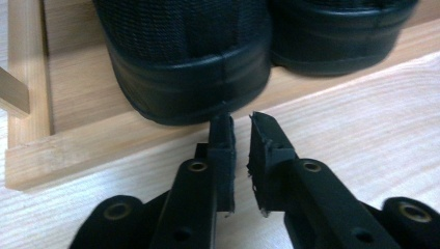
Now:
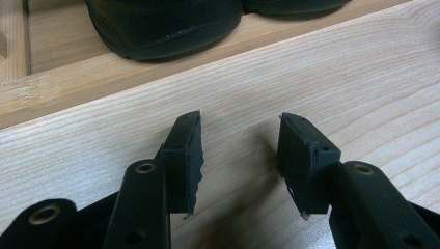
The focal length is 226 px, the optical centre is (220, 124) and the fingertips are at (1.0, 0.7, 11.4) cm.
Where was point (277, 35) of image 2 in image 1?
[303, 91]
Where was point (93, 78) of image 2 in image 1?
[119, 141]
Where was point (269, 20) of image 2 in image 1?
[296, 76]
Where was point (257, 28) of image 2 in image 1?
[284, 86]
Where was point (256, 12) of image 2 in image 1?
[284, 67]
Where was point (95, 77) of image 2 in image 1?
[121, 140]
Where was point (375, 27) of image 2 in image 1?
[403, 81]
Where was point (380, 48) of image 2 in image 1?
[409, 107]
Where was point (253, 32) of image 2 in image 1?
[280, 91]
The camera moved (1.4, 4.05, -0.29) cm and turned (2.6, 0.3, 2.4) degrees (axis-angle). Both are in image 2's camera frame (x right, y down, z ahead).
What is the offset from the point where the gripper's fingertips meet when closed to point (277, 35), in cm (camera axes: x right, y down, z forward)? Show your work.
Same point in image 1: (303, 91)
Lens distortion: small
With the camera's turn undone = (303, 91) rotated by (-2.6, -0.3, -2.4) degrees = (300, 98)
Disparity in y = 98 - 35 = 63 px
Pixels from centre = 98 - 124 = -26 px
Depth = (focal length * move down - pixels from centre * move ahead) / disparity = (226 * 4.05 - (-26) * (-0.29)) / 63 = (915.3 - 7.54) / 63 = 907.76 / 63 = 14.4 cm
Right of the camera = (x - centre x) * depth / focal length = (277 - 220) * 14.4 / 226 = 3.6 cm
Down from the camera = (y - centre y) * depth / focal length = (35 - 124) * 14.4 / 226 = -5.7 cm
From the fingertips = (right, down, depth) - fingertips = (3.6, -5.7, 14.4) - (1.0, 0.7, 11.4) = (2.6, -6.4, 3.0) cm
Between the fingers? no
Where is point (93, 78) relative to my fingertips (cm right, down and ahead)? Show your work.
Same point in image 1: (119, 141)
Lens distortion: small
With the camera's turn undone = (119, 141) rotated by (-2.6, -0.3, -2.4) degrees = (118, 156)
Disparity in y = 156 - 78 = 78 px
Pixels from centre = 156 - 124 = 32 px
Depth = (focal length * move down - pixels from centre * move ahead) / disparity = (226 * 4.05 - 32 * (-0.29)) / 78 = (915.3 - (-9.28)) / 78 = 924.58 / 78 = 11.9 cm
Right of the camera = (x - centre x) * depth / focal length = (93 - 220) * 11.9 / 226 = -6.7 cm
Down from the camera = (y - centre y) * depth / focal length = (78 - 124) * 11.9 / 226 = -2.4 cm
From the fingertips = (right, down, depth) - fingertips = (-6.7, -2.4, 11.9) - (1.0, 0.7, 11.4) = (-7.7, -3.1, 0.5) cm
Between the fingers? no
